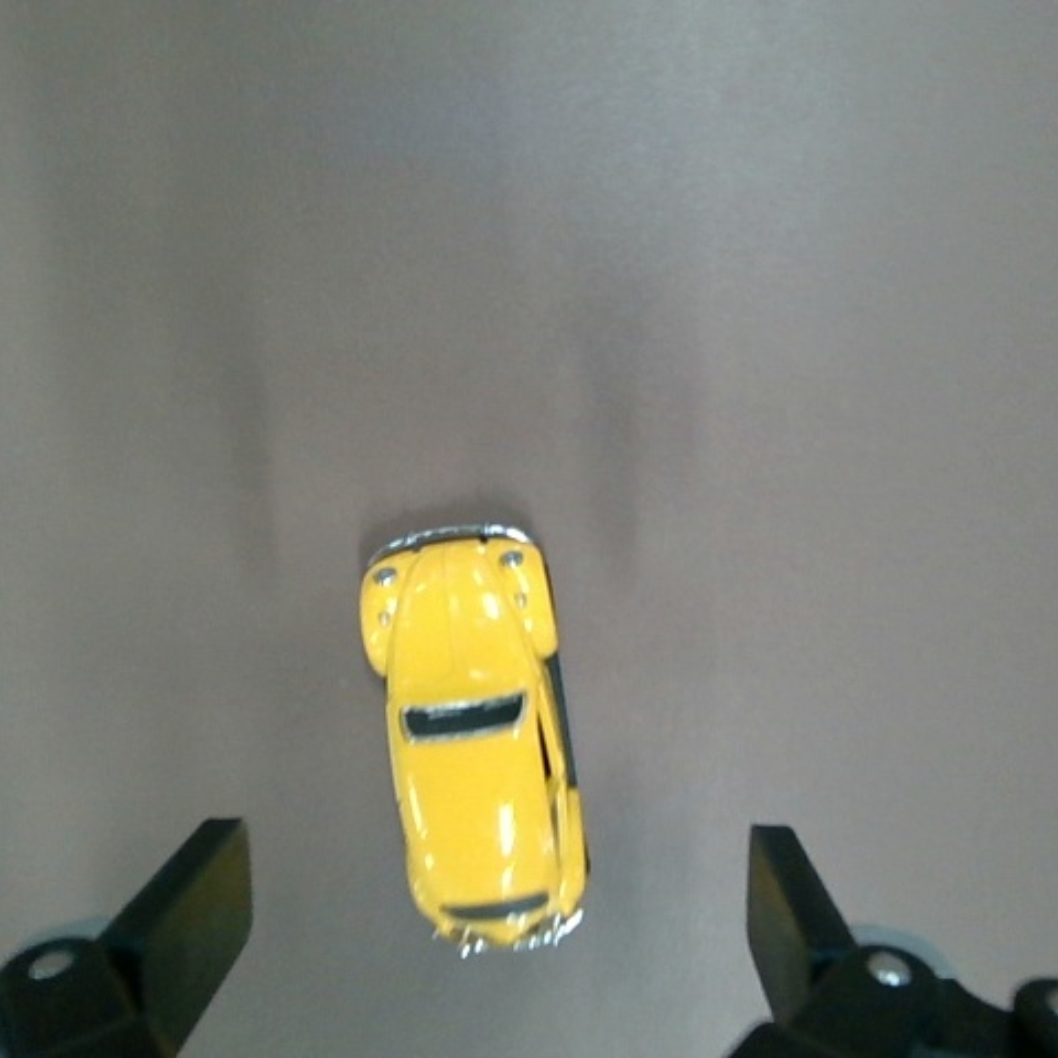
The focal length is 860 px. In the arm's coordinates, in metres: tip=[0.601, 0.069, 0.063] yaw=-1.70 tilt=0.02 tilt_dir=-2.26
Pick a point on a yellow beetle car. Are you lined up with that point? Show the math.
Yellow beetle car: at (457, 600)
Where the gripper would land: (511, 780)
Error right in the image ≈ -0.011 m
Error up in the image ≈ 0.040 m
Image right, in the arm's axes = (cos(yaw), sin(yaw)) = (cos(-1.70), sin(-1.70)) = (-0.129, -0.992)
Image up, in the arm's axes = (-sin(yaw), cos(yaw)) = (0.992, -0.129)
Move = error right × image right + error up × image up = -0.011 × (-0.129, -0.992) + 0.040 × (0.992, -0.129) = (0.041, 0.006) m
Target = tip + move = (0.601, 0.069) + (0.041, 0.006) = (0.642, 0.075) m
Length of the move = √(0.041² + 0.006²) = 0.041 m
Lined up (within 0.02 m)? 0.041 ≥ 0.02, so no
